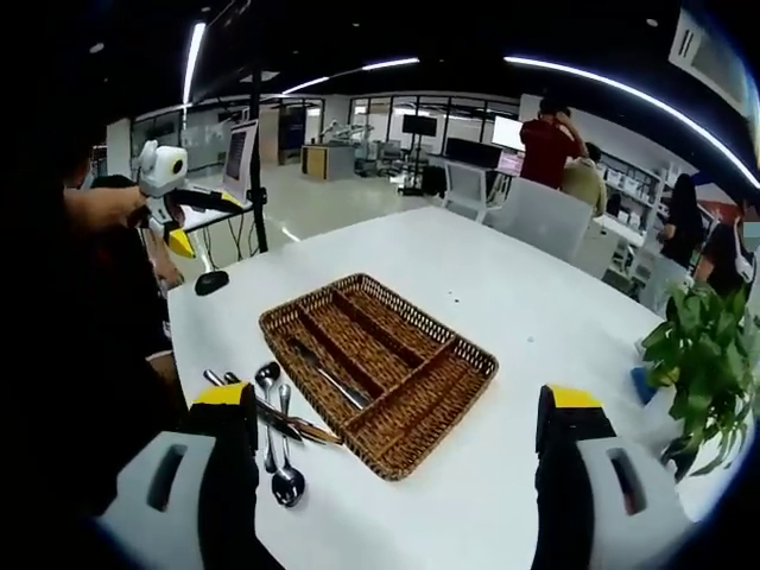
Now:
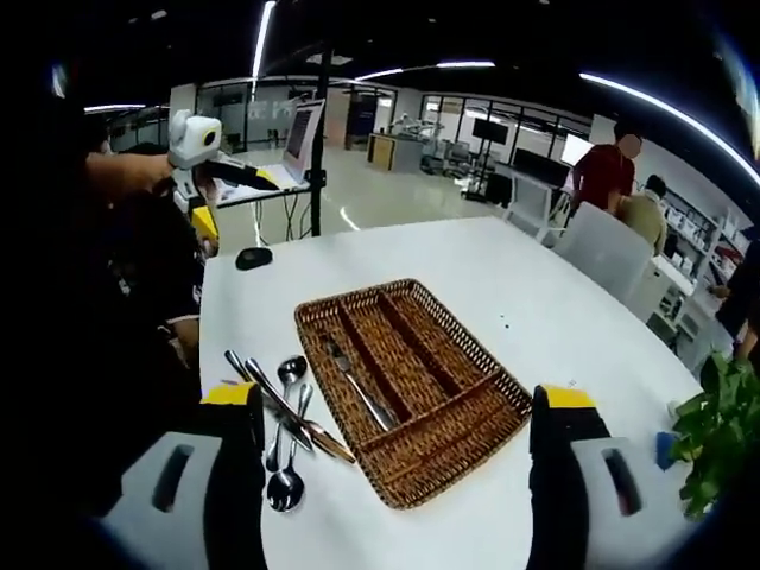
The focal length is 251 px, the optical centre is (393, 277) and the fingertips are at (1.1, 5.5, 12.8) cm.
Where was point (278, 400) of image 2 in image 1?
[261, 404]
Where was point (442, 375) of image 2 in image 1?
[403, 352]
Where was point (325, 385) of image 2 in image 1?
[300, 379]
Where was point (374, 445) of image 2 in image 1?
[357, 425]
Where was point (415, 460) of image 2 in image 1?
[397, 432]
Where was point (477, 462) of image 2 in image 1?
[454, 421]
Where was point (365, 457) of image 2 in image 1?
[351, 435]
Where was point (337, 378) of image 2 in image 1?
[310, 373]
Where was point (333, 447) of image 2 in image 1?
[320, 435]
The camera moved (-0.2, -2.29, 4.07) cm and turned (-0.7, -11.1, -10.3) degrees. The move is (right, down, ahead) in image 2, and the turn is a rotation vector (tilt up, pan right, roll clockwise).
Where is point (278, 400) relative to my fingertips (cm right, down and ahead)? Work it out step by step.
Match in image 1: (261, 404)
Lens distortion: too large to triangulate
Depth ~ 29.6 cm
Right of the camera ~ -16.3 cm
Down from the camera ~ 17.4 cm
Offset = (right, down, depth) - fingertips = (-16.3, 17.4, 29.6) - (1.1, 5.5, 12.8) = (-17.4, 11.9, 16.8) cm
Is that point where the fingertips would close? no
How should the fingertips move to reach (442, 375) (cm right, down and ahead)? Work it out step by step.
Match in image 1: (403, 352)
Lens distortion: too large to triangulate
Depth ~ 36.1 cm
Right of the camera ~ 7.5 cm
Down from the camera ~ 15.2 cm
Offset = (right, down, depth) - fingertips = (7.5, 15.2, 36.1) - (1.1, 5.5, 12.8) = (6.4, 9.7, 23.3) cm
Is that point where the fingertips would close? no
